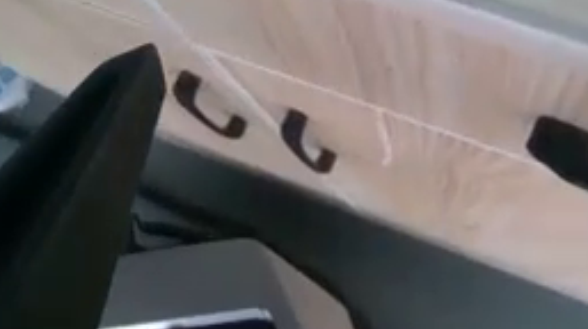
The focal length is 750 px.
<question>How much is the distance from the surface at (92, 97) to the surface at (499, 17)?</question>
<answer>approx 119 mm</answer>
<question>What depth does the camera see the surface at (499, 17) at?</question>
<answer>Maybe 190 mm.</answer>
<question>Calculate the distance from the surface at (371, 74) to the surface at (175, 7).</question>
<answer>Best guess: 85 mm.</answer>
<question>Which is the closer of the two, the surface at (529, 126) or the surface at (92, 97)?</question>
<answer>Should be the surface at (92, 97).</answer>
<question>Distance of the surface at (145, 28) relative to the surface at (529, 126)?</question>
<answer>Straight line: 193 mm.</answer>
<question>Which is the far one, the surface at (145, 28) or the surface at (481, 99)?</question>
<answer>The surface at (145, 28) is the farther one.</answer>
